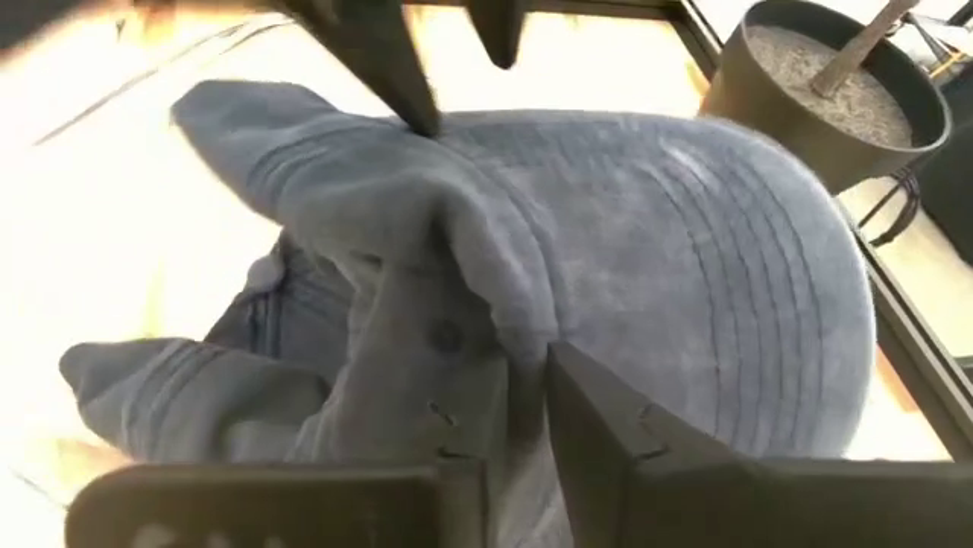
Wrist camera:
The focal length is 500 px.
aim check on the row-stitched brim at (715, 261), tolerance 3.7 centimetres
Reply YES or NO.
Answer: NO
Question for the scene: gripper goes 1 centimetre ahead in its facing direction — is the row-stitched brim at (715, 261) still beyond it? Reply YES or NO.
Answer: YES
